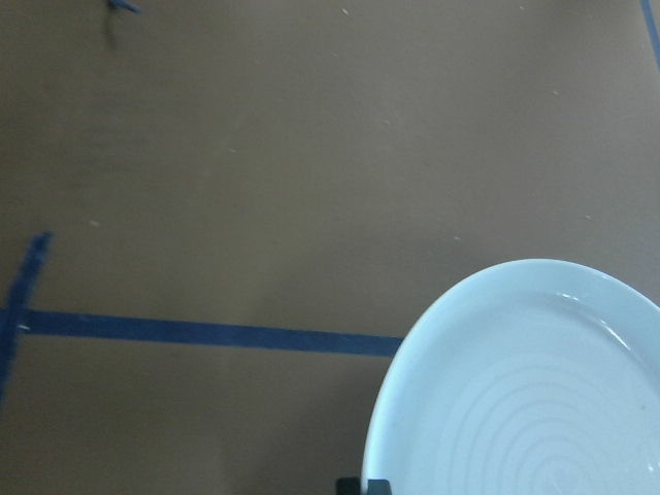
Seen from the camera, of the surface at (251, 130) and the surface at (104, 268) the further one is the surface at (251, 130).
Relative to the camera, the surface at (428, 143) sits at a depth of 30.5 centimetres.
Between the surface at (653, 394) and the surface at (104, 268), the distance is 26.8 centimetres.
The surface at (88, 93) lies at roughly 26.0 centimetres from the camera.
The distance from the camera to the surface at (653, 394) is 22.9 centimetres.
